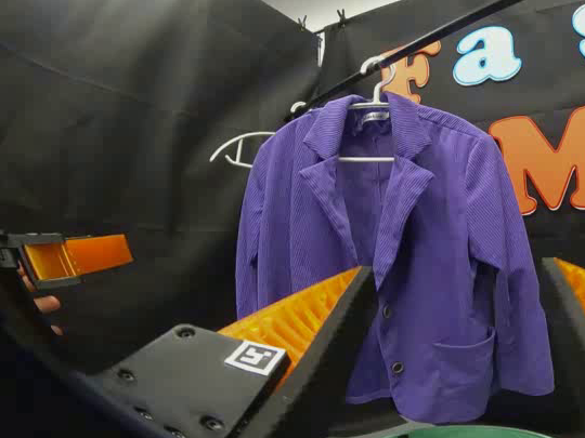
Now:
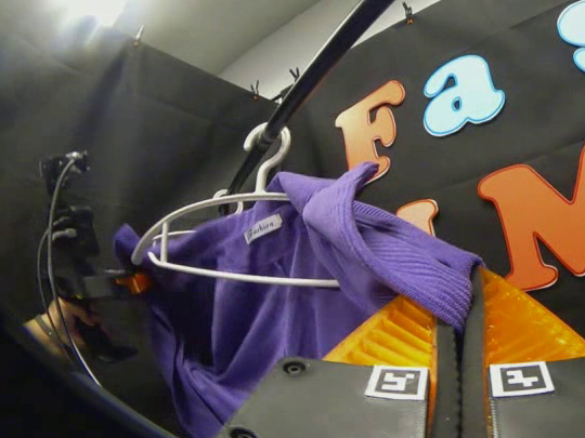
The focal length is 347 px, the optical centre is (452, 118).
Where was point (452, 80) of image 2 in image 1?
[481, 43]
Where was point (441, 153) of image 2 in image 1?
[464, 98]
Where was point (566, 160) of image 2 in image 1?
[558, 120]
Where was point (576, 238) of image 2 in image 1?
[555, 180]
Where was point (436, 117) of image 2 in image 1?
[463, 70]
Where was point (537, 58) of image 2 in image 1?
[552, 40]
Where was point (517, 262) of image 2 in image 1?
hidden
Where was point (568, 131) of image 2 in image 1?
[564, 98]
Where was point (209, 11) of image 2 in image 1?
out of view
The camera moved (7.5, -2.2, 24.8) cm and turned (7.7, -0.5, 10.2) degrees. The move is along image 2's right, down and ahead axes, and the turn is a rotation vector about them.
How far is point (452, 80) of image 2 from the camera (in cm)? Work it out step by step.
Same point in image 1: (481, 43)
Lens distortion: too large to triangulate
Depth by eye ≈ 97.7 cm
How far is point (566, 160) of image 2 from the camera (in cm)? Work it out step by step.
Same point in image 1: (558, 120)
Lens distortion: too large to triangulate
Depth by eye ≈ 72.6 cm
